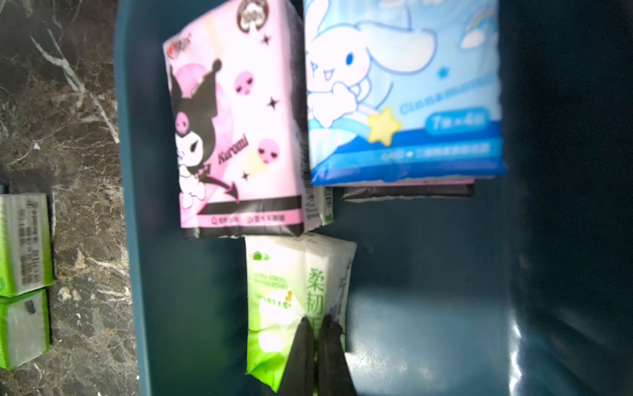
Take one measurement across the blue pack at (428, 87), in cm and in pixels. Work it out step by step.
True span ≈ 5.0 cm
Edge pixels: (308, 93), (499, 85)
Apparent span = √((499 - 308)² + (93 - 85)²) = 191 px
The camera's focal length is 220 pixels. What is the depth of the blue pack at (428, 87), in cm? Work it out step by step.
Depth = focal length · true span / apparent span = 220 · 5.0 / 191 = 5.8 cm
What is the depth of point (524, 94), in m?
0.10
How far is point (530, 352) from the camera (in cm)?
10.4
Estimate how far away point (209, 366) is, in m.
0.10
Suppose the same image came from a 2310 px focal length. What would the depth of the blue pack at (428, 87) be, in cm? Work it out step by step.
Depth = focal length · true span / apparent span = 2310 · 5.0 / 191 = 60.5 cm
